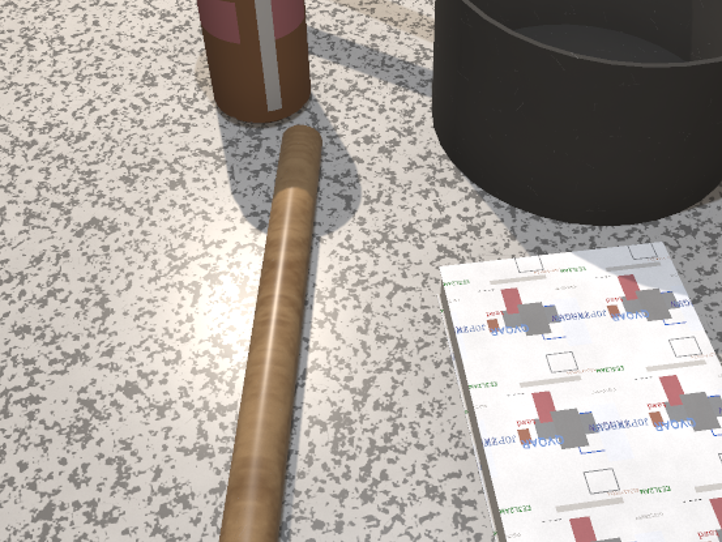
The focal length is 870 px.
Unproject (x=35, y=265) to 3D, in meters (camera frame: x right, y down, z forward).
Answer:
(-0.180, -0.003, 0.483)

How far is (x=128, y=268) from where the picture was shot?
0.481 meters

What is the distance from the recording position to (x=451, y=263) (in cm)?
48.0

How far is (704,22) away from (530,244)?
0.207 m

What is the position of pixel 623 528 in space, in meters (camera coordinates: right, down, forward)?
(0.109, 0.107, 0.358)

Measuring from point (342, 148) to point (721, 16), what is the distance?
255mm

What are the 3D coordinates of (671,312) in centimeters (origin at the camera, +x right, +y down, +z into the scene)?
(15.4, 2.1, 42.7)

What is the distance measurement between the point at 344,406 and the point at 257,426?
0.169 ft

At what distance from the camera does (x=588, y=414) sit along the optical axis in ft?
1.284

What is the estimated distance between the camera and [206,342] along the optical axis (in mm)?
448

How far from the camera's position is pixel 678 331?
0.420 metres

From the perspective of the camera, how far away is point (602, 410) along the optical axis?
393mm

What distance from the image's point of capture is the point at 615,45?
0.598m

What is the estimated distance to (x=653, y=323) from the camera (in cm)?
42.3

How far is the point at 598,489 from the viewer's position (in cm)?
36.9

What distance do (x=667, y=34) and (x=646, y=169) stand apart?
17.5cm

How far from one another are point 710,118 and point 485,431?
7.98 inches

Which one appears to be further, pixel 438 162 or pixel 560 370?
pixel 438 162

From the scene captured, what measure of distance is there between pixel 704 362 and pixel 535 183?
13.6cm
